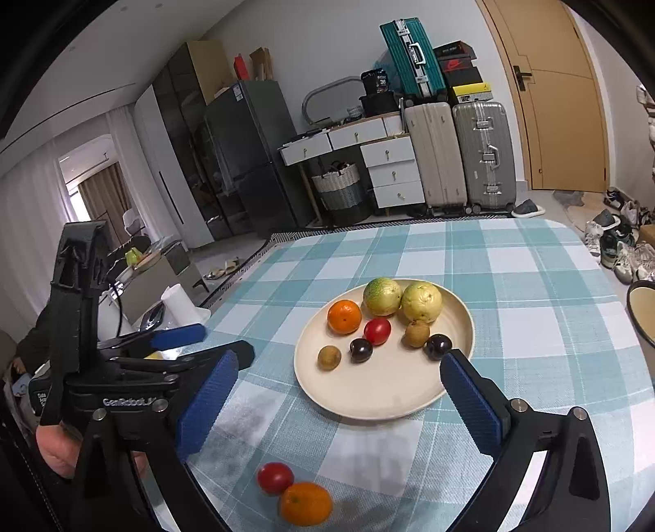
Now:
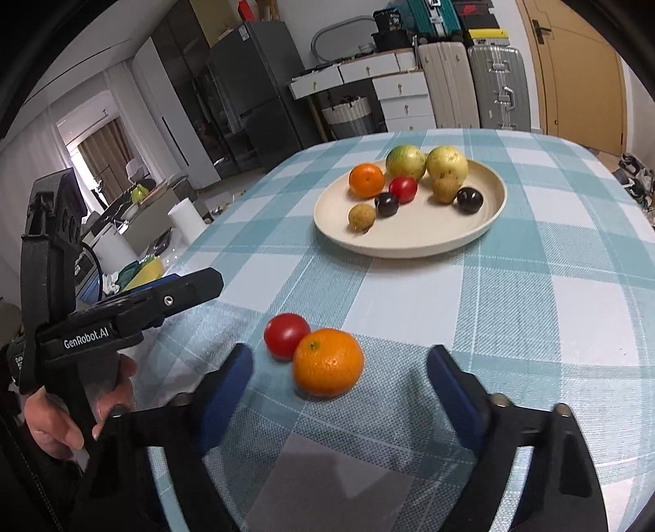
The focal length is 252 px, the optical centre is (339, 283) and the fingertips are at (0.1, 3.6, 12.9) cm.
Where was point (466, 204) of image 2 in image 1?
[434, 351]
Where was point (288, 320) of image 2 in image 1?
[277, 468]
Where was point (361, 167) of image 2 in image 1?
[339, 305]
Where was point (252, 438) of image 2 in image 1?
out of view
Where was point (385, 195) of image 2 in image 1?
[359, 343]
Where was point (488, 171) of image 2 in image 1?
[462, 307]
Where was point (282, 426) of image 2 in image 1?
out of view
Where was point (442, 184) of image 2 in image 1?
[413, 333]
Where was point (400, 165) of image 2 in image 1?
[376, 303]
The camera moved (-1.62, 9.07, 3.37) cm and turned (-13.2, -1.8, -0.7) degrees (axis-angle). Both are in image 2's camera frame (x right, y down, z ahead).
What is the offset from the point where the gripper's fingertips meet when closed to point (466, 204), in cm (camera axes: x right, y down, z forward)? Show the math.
Match in image 1: (434, 351)
Lens distortion: too large to triangulate
Depth by eye ≈ 20.4 cm
Right of the camera ≈ 11.8 cm
Down from the camera ≈ -7.3 cm
From the fingertips = (right, down, depth) - fingertips = (11.8, -7.3, 20.4) - (0.1, 3.6, 12.9) = (11.7, -10.9, 7.5) cm
Between the fingers? no
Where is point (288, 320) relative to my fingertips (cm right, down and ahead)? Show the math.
Match in image 1: (277, 468)
Lens distortion: too large to triangulate
Depth by eye ≈ 16.2 cm
Right of the camera = (x - centre x) × depth / focal length = (288 - 339) × 16.2 / 252 = -3.3 cm
Down from the camera = (y - centre y) × depth / focal length = (320 - 283) × 16.2 / 252 = 2.4 cm
From the fingertips = (right, down, depth) - fingertips = (-3.3, 2.4, 16.2) - (0.1, 3.6, 12.9) = (-3.4, -1.2, 3.3) cm
Between the fingers? no
